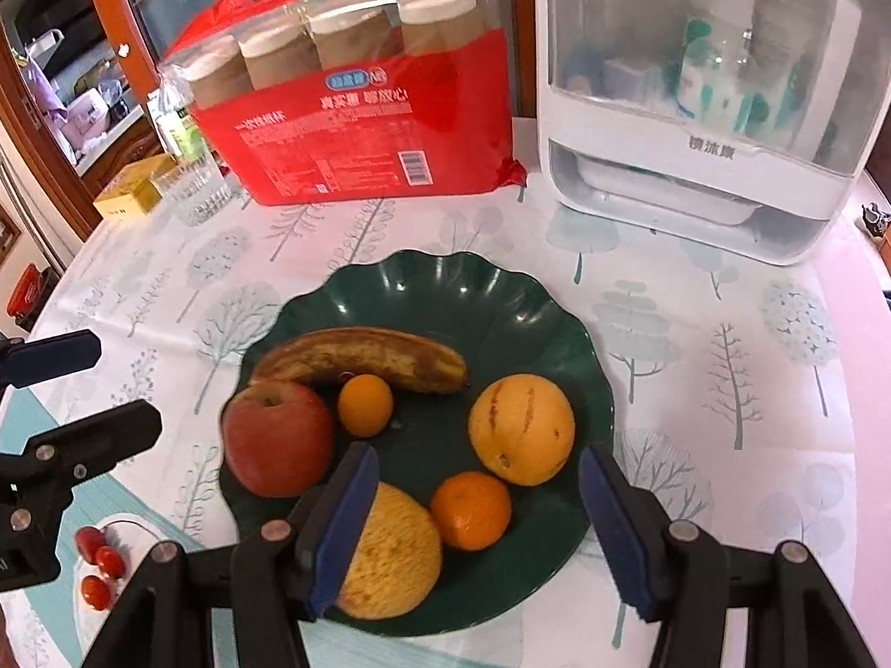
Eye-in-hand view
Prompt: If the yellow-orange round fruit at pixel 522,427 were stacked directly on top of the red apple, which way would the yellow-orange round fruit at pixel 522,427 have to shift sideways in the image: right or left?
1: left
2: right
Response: 1

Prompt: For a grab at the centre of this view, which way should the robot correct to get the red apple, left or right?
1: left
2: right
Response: 1

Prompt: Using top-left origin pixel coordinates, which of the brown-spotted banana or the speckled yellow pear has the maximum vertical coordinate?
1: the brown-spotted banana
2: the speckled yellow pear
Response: 2

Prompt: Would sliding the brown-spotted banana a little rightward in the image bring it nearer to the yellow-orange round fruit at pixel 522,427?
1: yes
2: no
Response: 1

